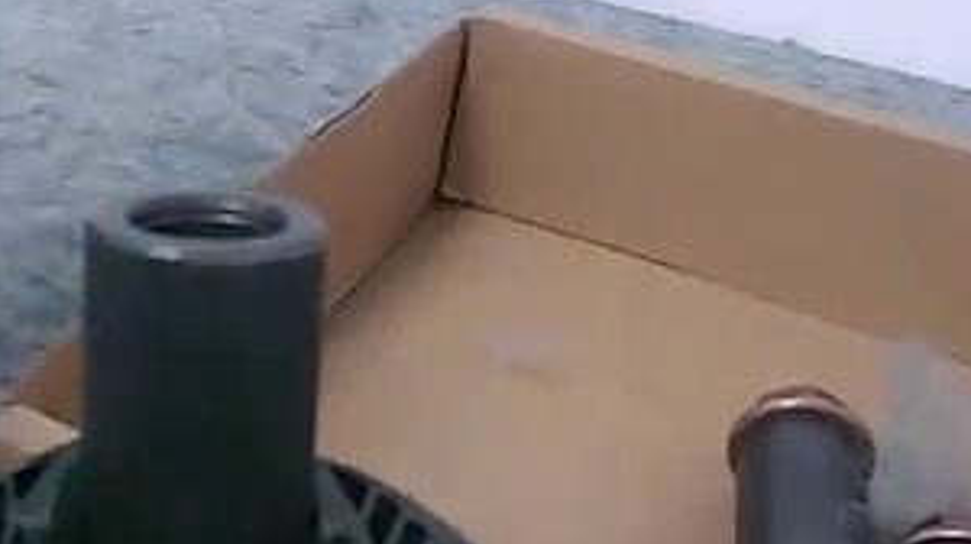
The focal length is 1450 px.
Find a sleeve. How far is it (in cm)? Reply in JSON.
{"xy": [199, 416], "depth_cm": 10.8}
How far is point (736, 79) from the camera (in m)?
0.260
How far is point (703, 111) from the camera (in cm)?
26.1
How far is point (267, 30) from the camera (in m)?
0.379
